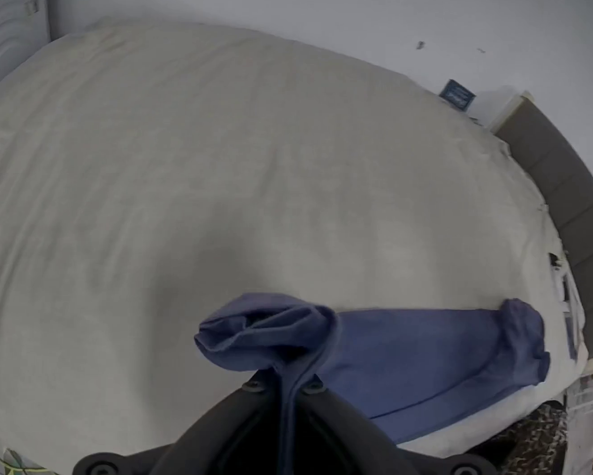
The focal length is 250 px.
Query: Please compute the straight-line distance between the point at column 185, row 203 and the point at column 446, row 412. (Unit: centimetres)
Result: 40.6 cm
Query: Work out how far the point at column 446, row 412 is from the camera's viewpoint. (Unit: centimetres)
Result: 22.6 cm
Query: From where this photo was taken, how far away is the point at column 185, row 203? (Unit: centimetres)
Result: 27.5 cm
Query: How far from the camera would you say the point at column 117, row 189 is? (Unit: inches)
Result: 10.1 in
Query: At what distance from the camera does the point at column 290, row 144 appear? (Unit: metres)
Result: 0.379 m
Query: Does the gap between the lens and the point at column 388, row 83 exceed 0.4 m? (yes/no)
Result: yes
